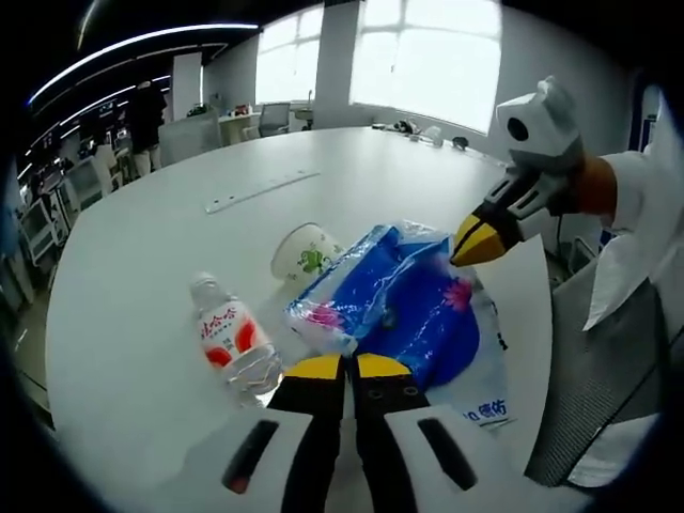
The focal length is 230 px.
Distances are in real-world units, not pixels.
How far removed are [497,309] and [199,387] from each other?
34.1 cm

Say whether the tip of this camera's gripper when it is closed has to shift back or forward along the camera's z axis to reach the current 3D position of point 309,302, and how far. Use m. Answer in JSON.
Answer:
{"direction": "forward", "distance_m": 0.021}

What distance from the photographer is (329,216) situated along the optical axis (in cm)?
37.5

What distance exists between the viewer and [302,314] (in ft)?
0.450

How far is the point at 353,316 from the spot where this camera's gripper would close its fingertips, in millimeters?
17

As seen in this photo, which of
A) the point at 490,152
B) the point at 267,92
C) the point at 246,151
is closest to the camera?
the point at 246,151

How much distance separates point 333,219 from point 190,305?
0.824 ft

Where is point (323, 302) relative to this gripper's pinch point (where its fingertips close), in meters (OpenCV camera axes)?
(-0.014, -0.019, 0.020)

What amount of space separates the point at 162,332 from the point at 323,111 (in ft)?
10.887

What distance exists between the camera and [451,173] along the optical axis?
70.1cm

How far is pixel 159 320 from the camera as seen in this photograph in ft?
0.589

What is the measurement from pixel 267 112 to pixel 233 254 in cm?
309.8

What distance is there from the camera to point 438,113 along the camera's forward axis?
1.935 m

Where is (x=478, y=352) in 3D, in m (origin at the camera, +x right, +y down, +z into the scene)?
(0.118, 0.089, 0.167)

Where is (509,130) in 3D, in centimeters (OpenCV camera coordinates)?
(14.6, -11.3, 14.4)

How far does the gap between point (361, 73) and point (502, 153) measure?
191.8cm

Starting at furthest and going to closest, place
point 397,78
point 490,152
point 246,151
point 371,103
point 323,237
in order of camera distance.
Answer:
point 371,103 > point 397,78 > point 490,152 > point 246,151 > point 323,237

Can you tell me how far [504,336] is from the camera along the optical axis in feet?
0.678

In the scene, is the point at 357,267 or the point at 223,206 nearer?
the point at 357,267

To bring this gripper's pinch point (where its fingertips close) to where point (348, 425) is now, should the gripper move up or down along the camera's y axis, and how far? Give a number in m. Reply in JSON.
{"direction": "down", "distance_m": 0.081}

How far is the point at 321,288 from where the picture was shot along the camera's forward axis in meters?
0.155

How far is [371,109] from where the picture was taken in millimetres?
2326

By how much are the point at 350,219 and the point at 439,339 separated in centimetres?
26.7

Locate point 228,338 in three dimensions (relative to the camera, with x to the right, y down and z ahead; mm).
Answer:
(-82, 57, 130)

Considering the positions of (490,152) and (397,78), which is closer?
(490,152)

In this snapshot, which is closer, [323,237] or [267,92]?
[323,237]

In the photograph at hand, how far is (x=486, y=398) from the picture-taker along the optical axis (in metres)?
0.134
